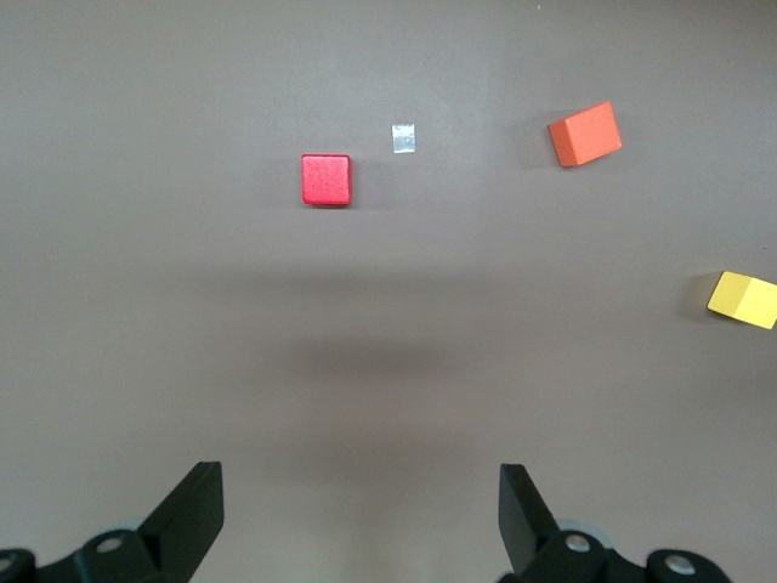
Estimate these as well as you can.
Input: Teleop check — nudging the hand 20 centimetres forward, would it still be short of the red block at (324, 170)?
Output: yes
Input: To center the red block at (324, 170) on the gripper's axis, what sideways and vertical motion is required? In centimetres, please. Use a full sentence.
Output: It's 6.0 centimetres to the left and 16.4 centimetres up in the gripper's frame.
